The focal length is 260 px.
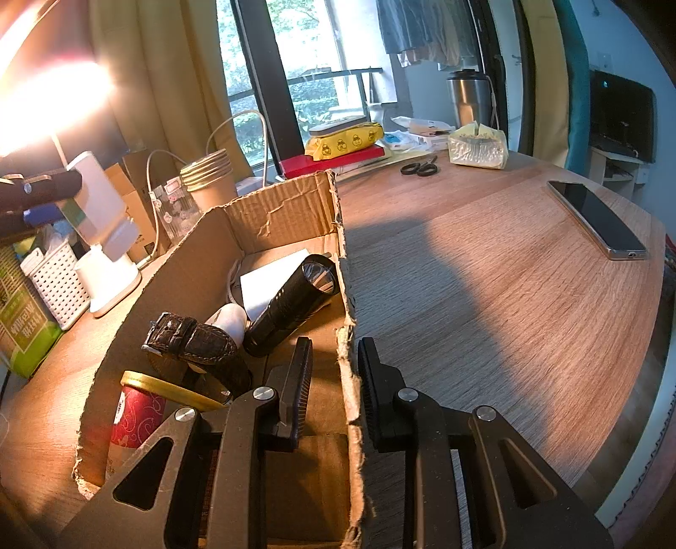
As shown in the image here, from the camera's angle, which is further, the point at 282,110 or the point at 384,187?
the point at 282,110

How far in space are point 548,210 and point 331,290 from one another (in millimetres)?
280

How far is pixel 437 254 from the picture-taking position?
0.206 metres

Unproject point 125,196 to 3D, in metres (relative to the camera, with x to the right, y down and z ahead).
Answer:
(-0.317, -0.122, 0.288)

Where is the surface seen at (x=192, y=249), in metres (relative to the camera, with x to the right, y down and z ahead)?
(-0.117, -0.022, 0.192)

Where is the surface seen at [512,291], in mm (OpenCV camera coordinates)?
(129, 11, 156)

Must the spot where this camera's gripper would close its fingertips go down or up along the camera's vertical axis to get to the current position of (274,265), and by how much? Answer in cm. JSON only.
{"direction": "up", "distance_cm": 4.5}

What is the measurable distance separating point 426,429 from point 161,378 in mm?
150

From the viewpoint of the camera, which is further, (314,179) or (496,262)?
(314,179)

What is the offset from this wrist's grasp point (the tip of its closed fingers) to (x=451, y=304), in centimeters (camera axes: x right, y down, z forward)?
(7.9, -1.7, 3.3)

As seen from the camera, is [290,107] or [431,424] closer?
[431,424]

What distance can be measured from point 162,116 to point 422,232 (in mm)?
494

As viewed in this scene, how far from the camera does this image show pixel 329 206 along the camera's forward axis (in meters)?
0.243

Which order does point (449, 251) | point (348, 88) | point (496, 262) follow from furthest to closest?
point (348, 88), point (449, 251), point (496, 262)

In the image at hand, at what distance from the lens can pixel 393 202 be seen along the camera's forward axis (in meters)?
0.302

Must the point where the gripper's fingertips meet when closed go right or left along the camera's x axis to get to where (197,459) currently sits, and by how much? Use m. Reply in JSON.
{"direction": "left", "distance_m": 0.040}

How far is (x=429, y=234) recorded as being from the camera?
0.233 m

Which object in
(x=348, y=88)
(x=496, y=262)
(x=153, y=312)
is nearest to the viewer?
(x=153, y=312)

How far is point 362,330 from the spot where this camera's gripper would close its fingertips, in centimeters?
3.8

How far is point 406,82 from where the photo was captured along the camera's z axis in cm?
169.9

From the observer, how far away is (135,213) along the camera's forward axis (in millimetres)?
311

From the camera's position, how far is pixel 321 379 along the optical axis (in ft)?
0.459

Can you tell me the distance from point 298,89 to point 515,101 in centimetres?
179.1

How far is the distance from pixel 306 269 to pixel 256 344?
0.063 m

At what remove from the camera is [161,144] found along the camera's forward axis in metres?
0.367

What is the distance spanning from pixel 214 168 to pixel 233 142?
0.594ft

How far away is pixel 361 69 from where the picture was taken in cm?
177.7
